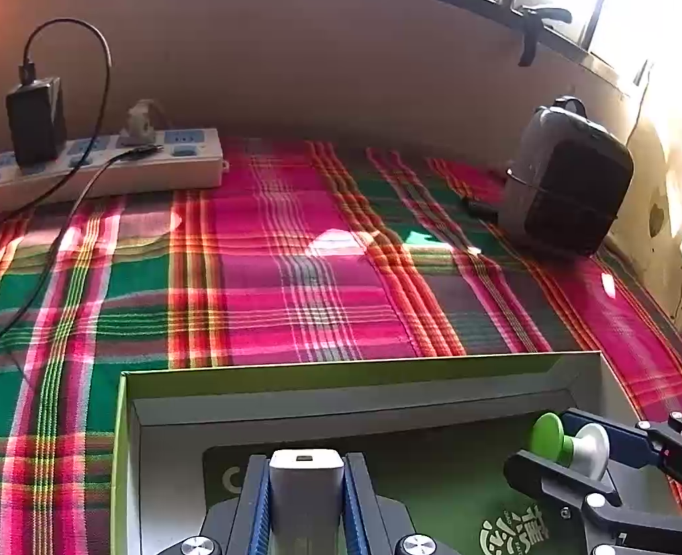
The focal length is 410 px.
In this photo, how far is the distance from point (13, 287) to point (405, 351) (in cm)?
23.1

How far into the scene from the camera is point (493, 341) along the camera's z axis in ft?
0.797

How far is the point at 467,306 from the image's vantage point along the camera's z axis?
0.263 m

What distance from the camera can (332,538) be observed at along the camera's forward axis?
0.310 ft

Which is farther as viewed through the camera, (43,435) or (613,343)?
(613,343)

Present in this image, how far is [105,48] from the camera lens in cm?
25.8

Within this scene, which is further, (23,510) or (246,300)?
(246,300)

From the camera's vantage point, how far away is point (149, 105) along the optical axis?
0.311 m

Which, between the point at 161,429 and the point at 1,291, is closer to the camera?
the point at 161,429

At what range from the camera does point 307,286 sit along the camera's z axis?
0.237m

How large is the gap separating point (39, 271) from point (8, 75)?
12.46 inches

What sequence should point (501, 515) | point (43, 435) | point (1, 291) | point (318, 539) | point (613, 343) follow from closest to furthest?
point (318, 539) < point (43, 435) < point (501, 515) < point (1, 291) < point (613, 343)

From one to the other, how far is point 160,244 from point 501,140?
454 mm

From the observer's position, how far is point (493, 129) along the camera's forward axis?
1.632ft

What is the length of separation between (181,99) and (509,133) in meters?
0.404

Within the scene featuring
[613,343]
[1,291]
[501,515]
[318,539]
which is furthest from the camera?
[613,343]

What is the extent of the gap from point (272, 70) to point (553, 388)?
396mm

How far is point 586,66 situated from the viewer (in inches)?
18.01

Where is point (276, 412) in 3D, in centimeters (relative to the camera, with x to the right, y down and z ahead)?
(-2.5, 5.3, 15.6)

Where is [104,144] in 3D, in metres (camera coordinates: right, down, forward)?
(-0.191, -0.122, 0.295)

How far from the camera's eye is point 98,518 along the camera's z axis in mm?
112

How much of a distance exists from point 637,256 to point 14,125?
0.756 metres

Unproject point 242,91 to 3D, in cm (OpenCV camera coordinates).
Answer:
(-10.0, -20.8, 41.2)
